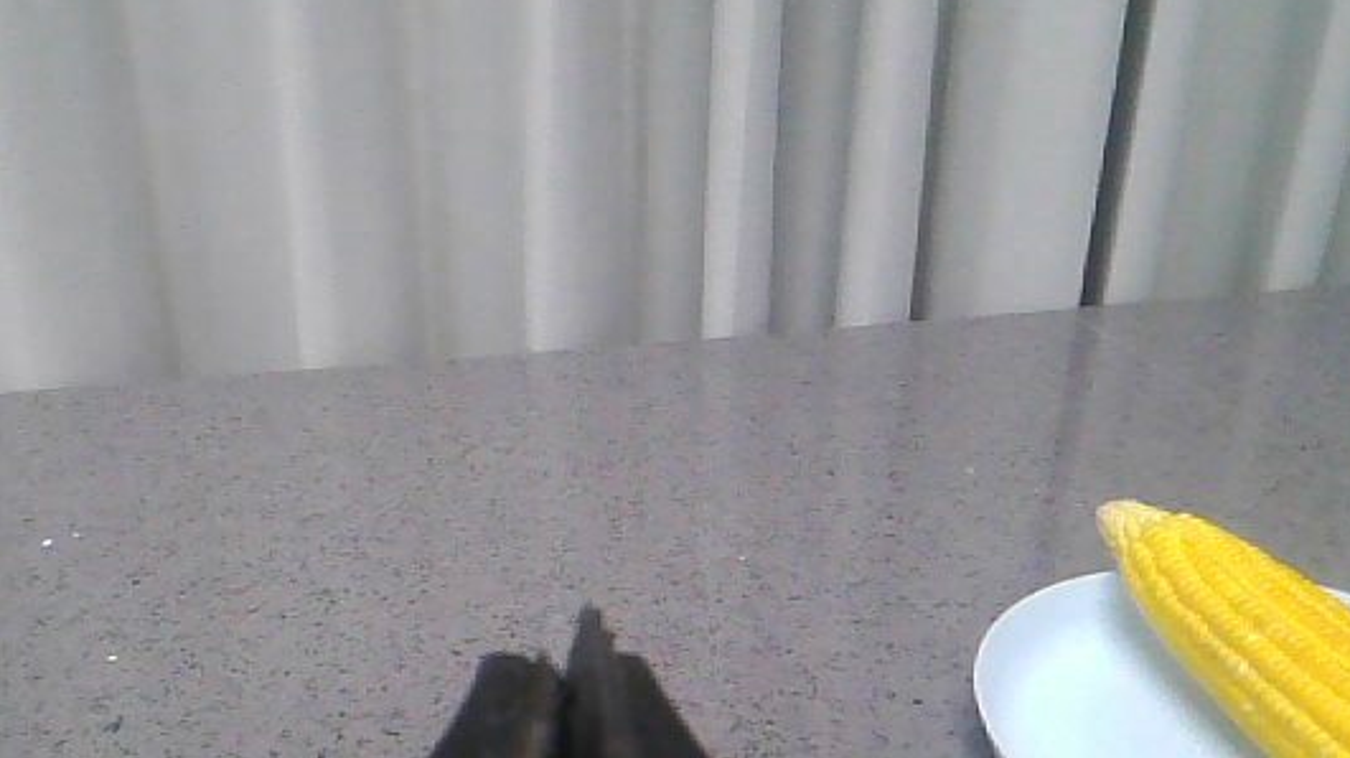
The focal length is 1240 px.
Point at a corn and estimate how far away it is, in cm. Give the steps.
Pixel: (1282, 654)
Endpoints: (1220, 703), (1328, 595)
Span in the image = √((1328 - 1220)² + (703 - 595)²) = 153 px
Physical span ≈ 4.9 cm
Distance = focal length · physical span / span in the image = 1240 · 4.9 / 153 = 39.7 cm
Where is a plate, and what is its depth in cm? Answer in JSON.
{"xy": [1117, 751], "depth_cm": 39.4}
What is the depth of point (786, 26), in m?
0.69
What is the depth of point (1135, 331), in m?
0.74
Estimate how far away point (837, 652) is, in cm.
45.1
